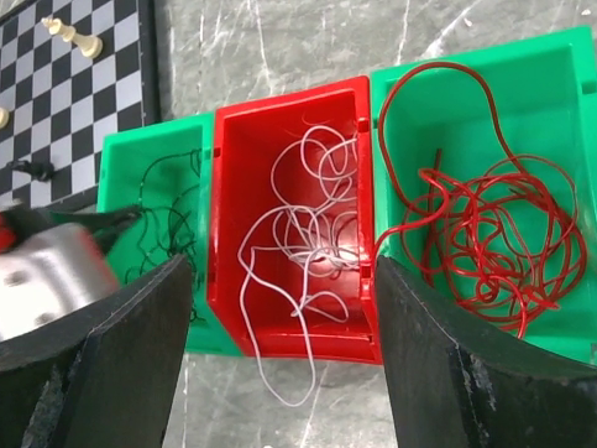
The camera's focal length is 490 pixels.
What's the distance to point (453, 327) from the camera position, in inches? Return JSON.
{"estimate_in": 3.5}
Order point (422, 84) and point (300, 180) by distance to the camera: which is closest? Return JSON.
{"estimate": "point (422, 84)"}
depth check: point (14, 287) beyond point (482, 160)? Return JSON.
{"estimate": false}
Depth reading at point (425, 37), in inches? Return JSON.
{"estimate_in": 14.6}
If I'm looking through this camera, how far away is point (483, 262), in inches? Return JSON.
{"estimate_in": 11.9}
